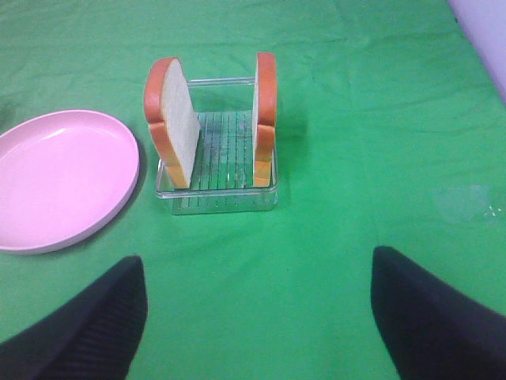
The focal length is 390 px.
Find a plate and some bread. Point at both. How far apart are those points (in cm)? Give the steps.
Plate: at (69, 162), depth: about 50.4 cm
Bread: at (171, 116), depth: about 41.5 cm
Offset in the image plane: about 15.4 cm
Depth offset = 50.4 - 41.5 = 8.9 cm
Distance = sqrt(offset in the image plane^2 + depth offset^2) = sqrt(15.4^2 + 8.9^2) = 17.8 cm
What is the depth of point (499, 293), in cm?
37.3
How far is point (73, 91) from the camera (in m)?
0.609
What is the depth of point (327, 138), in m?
0.515
